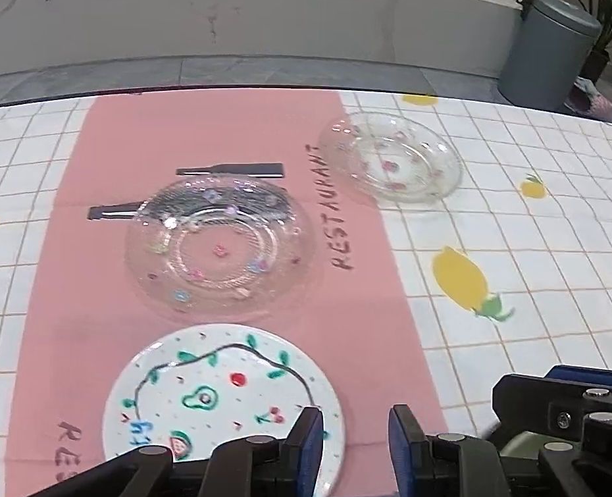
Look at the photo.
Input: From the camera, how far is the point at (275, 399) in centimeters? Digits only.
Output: 30.7
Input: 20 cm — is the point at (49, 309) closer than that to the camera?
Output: Nope
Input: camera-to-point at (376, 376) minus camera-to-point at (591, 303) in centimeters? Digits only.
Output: -7.8
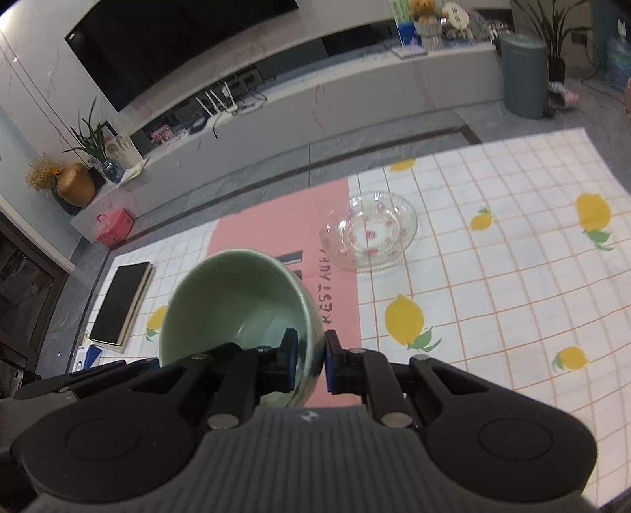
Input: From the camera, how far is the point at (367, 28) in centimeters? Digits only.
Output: 117.8
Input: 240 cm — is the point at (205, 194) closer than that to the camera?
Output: Yep
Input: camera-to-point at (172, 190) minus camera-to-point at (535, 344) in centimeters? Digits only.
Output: 144.2
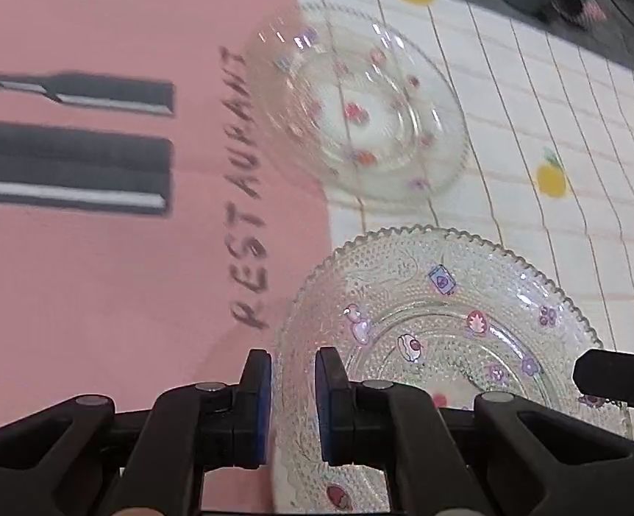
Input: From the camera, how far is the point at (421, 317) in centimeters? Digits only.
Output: 20.2
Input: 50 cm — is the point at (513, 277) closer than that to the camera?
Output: Yep
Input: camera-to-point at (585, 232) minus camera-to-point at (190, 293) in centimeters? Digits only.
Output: 14.3
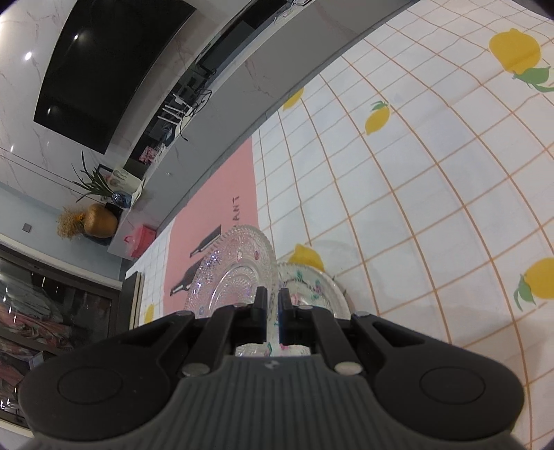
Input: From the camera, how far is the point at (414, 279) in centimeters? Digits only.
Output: 17.9
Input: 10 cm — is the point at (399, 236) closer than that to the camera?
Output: Nope
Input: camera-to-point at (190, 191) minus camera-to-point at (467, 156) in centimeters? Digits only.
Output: 161.8
